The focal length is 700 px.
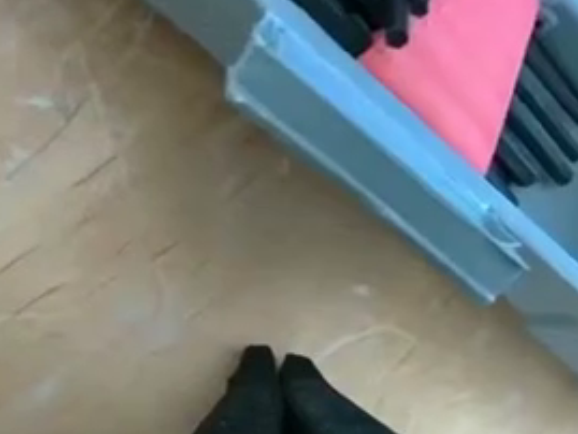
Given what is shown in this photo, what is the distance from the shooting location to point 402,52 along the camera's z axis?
97 millimetres

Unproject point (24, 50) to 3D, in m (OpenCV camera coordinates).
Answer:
(-0.037, -0.023, 0.095)

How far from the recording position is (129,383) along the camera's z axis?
0.310 feet

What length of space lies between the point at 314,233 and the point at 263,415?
0.038 m

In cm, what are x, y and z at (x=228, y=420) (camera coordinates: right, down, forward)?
(-0.7, 2.4, 8.0)

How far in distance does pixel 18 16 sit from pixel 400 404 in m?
0.084

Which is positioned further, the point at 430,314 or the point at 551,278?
the point at 430,314

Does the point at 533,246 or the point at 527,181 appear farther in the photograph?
the point at 527,181

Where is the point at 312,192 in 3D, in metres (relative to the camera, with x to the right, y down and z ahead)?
(0.003, -0.004, 0.114)

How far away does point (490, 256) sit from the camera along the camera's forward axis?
0.094 m

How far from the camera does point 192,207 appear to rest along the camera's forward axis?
10.3 cm

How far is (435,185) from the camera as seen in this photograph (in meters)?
0.088

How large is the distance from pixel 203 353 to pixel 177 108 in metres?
0.037

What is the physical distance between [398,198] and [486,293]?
0.065 feet

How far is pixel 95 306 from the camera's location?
3.69 inches

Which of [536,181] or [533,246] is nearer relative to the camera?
[533,246]

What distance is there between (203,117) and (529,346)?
0.237ft

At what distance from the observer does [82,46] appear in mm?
99

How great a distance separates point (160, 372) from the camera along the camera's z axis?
97 mm

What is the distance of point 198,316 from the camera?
0.101m

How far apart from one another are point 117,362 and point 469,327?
6.3 cm
